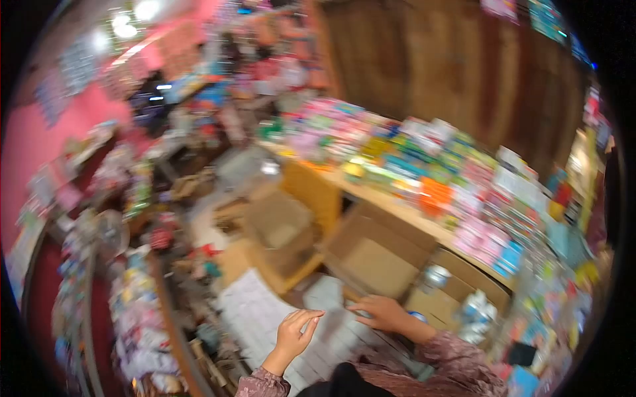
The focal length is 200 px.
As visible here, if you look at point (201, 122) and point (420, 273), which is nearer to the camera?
point (420, 273)

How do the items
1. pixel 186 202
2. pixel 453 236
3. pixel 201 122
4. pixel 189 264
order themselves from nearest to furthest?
pixel 453 236 → pixel 189 264 → pixel 201 122 → pixel 186 202

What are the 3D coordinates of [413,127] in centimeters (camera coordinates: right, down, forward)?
(50.6, -34.3, 85.7)

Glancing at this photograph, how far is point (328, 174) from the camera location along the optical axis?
941 millimetres

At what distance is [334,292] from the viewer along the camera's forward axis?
4.575ft

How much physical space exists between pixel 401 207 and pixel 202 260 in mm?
1672

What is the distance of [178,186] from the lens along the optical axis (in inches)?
89.35

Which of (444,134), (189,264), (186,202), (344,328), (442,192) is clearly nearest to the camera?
(442,192)

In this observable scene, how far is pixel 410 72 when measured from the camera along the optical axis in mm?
2036

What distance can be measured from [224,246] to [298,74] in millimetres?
1647

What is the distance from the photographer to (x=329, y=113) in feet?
3.84

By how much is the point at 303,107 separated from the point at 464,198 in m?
1.16

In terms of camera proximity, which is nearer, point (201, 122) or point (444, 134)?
point (444, 134)

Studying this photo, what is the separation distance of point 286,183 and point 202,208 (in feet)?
4.84

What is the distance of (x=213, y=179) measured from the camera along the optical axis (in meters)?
2.33

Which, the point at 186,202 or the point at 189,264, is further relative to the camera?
the point at 186,202

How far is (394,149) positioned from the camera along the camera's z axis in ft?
2.85

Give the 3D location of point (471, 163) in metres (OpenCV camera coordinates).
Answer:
(0.730, -0.157, 0.692)

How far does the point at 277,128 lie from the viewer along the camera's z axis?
1291 mm

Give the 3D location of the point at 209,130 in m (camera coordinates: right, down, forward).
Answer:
(-0.980, -0.660, 1.742)

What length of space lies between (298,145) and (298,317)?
37.96 inches

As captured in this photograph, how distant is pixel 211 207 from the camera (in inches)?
82.95

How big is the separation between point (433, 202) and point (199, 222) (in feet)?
7.44
